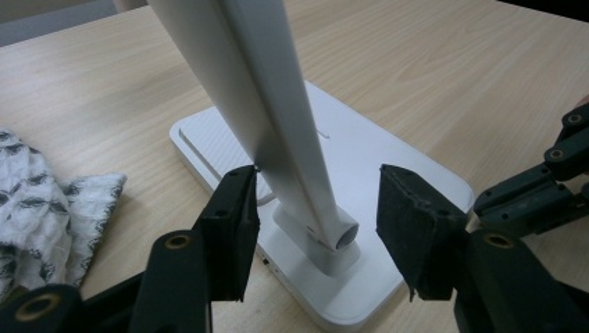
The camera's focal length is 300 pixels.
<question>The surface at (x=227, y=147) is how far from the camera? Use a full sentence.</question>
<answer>Along the camera's viewing axis, the surface at (x=227, y=147) is 190 millimetres out.</answer>
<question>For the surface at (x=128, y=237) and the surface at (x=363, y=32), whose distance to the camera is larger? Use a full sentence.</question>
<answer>Comparing the surface at (x=128, y=237) with the surface at (x=363, y=32), the object at greater depth is the surface at (x=363, y=32).</answer>
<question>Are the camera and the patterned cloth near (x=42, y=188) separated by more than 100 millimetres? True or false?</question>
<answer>True</answer>
